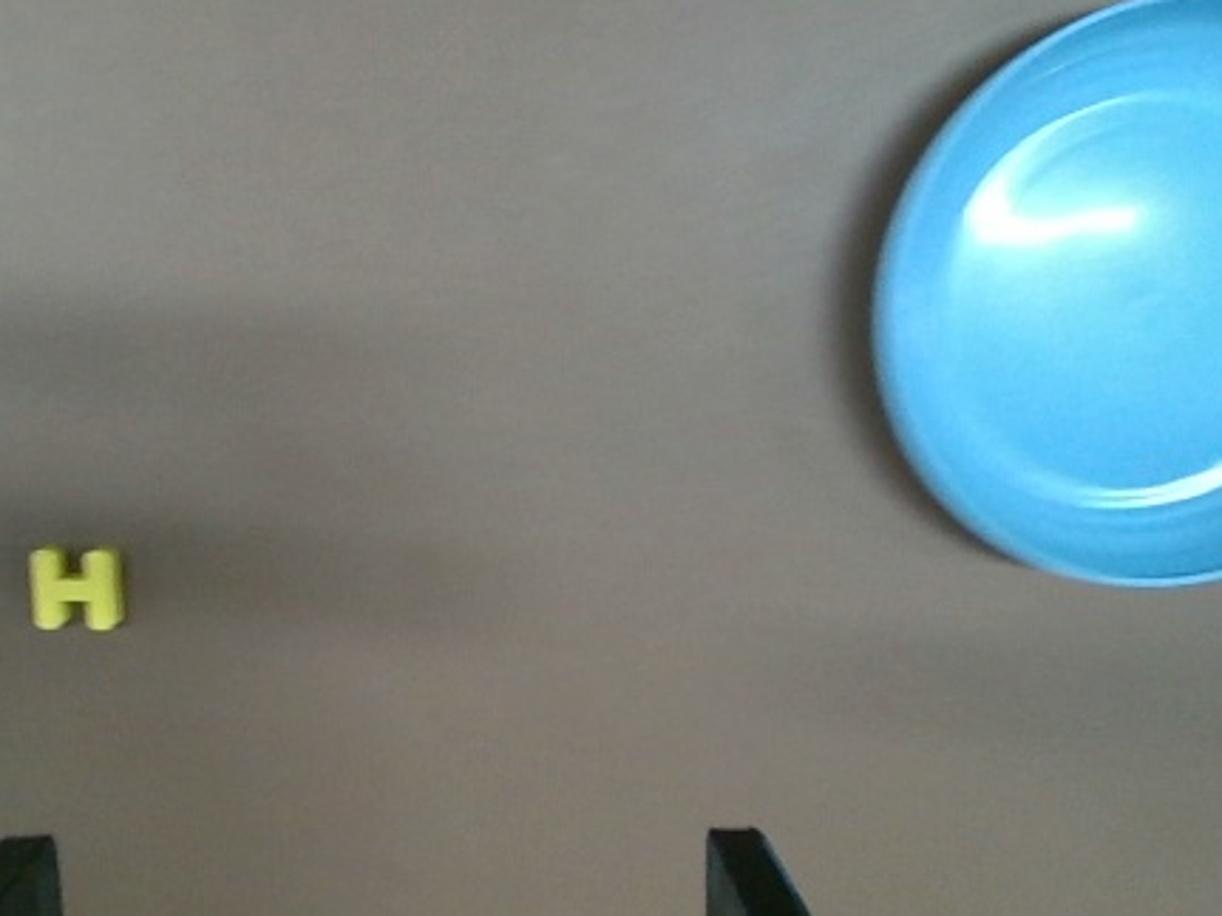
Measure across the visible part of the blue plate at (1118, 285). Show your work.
Physical size ≈ 19.4 cm
Edge pixels: (1117, 7), (1117, 582)
Size in the image = 582 - 7 = 575 px
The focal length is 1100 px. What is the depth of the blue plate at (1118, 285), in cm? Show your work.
Distance = focal length * physical size / size in the image = 1100 * 19.4 / 575 = 37.1 cm
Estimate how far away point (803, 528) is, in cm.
40.6
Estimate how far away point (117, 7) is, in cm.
38.0
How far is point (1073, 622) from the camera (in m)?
0.409
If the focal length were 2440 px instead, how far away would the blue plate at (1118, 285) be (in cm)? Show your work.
Distance = focal length * physical size / size in the image = 2440 * 19.4 / 575 = 82.3 cm
